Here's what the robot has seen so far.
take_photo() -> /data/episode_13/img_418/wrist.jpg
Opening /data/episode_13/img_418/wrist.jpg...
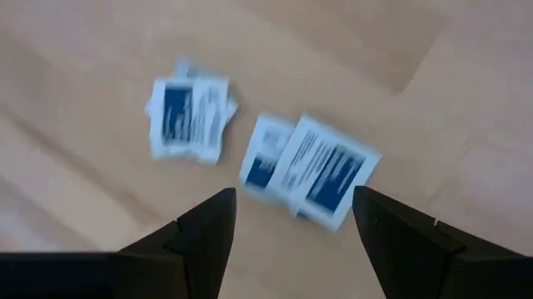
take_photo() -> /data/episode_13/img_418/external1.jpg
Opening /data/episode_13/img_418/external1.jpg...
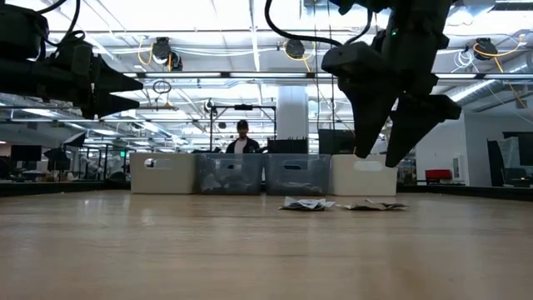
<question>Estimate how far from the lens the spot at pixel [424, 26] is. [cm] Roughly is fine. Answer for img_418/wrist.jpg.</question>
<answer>I'd say 14 cm.</answer>
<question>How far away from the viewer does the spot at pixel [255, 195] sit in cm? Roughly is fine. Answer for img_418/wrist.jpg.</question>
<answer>Somewhere near 16 cm.</answer>
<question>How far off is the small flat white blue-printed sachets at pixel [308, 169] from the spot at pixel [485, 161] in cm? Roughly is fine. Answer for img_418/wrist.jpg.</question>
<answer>About 9 cm, straight-line.</answer>
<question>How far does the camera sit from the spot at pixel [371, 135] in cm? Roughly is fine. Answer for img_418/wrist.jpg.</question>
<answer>Maybe 15 cm.</answer>
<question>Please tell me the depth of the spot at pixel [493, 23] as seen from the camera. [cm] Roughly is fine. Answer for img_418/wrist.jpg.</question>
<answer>14 cm from the camera.</answer>
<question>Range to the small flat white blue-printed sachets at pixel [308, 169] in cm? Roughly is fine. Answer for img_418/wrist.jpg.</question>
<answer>The camera is 15 cm from the small flat white blue-printed sachets at pixel [308, 169].</answer>
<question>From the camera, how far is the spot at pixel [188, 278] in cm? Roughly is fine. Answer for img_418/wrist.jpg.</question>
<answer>I'd estimate 6 cm.</answer>
